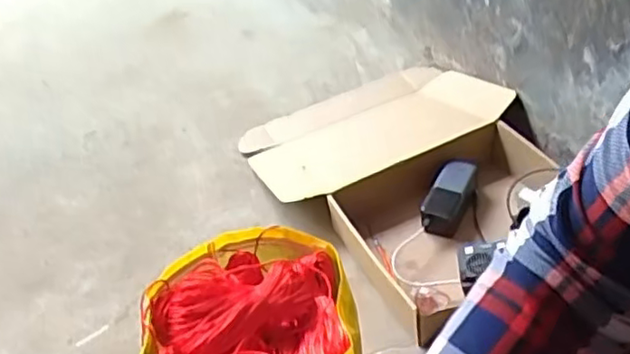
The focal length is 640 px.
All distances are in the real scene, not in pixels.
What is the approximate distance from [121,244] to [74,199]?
0.188 metres

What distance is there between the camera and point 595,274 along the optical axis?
14.41 inches

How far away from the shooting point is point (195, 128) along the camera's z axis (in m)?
1.277

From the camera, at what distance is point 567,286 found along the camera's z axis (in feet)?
1.214

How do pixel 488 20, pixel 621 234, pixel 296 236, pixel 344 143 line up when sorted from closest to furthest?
pixel 621 234 < pixel 296 236 < pixel 488 20 < pixel 344 143

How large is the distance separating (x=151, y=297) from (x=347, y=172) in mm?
675

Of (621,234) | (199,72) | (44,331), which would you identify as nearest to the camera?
(621,234)

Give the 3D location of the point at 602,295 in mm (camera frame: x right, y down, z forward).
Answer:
(165, 68, 372)

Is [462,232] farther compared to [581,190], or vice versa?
[462,232]

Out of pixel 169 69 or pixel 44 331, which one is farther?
pixel 169 69

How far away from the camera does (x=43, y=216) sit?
114.9 cm

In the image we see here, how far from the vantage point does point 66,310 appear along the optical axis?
0.978 meters

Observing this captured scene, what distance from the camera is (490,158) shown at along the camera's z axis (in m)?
1.060

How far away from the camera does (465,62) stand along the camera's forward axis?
114.5 cm

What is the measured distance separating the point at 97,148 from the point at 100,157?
0.073 ft

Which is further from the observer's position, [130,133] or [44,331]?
[130,133]

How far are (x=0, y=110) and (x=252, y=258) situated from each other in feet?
3.490

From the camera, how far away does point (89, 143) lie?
125.7 cm

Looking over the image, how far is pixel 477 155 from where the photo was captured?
1051 millimetres

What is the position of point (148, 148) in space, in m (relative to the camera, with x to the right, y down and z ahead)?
(-0.324, -0.055, 1.241)

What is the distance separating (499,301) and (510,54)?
0.750 m

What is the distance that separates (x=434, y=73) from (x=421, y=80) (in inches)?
1.04

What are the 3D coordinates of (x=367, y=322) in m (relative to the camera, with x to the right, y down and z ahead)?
(0.076, 0.210, 0.920)
